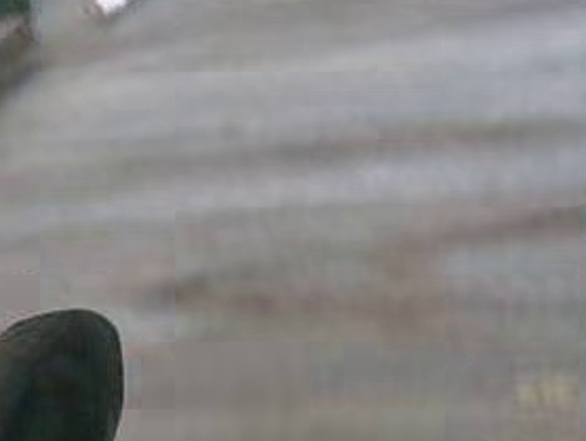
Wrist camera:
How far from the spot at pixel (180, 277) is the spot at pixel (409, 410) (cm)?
6.5 cm

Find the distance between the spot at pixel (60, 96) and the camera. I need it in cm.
28.5 cm

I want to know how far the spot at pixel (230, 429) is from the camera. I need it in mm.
149 mm

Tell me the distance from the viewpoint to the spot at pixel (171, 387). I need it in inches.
6.3 in

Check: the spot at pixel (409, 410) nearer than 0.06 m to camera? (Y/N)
N

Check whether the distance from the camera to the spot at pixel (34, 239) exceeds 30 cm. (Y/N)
N

